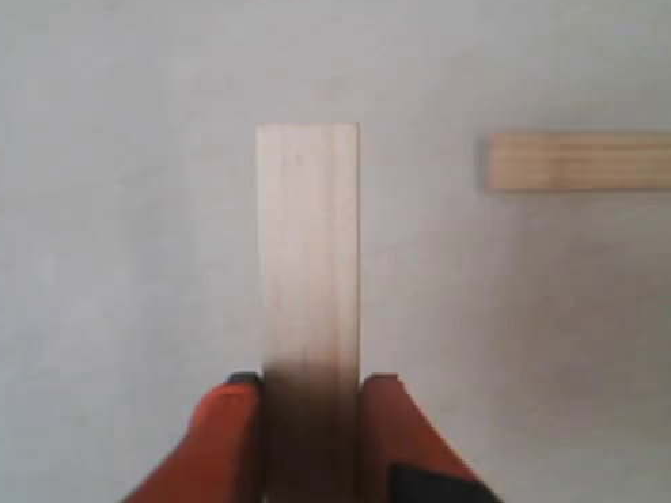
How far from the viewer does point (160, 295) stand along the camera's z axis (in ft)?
0.66

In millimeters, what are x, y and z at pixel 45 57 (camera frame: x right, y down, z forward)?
(-85, -57, 194)

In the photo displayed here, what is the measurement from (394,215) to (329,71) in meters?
0.05

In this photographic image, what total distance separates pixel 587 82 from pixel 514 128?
3.0 centimetres

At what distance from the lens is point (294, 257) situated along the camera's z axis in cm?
10.4

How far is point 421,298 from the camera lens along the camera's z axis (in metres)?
0.22

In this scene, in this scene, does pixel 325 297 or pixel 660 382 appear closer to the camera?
pixel 325 297

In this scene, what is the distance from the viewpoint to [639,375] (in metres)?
0.23

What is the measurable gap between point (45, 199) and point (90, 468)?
80 mm

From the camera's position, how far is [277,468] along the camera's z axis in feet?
0.28

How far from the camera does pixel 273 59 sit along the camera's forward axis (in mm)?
207

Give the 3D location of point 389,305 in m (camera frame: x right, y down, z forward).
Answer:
(0.017, 0.017, 0.214)

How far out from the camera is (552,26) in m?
0.23

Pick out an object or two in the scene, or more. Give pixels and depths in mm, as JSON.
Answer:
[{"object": "pale wooden stick", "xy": [306, 261], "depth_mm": 104}]

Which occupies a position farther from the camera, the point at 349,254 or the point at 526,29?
the point at 526,29

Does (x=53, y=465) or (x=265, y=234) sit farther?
(x=53, y=465)

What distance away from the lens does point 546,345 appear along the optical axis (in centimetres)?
22.2

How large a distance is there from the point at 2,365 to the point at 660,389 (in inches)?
8.16
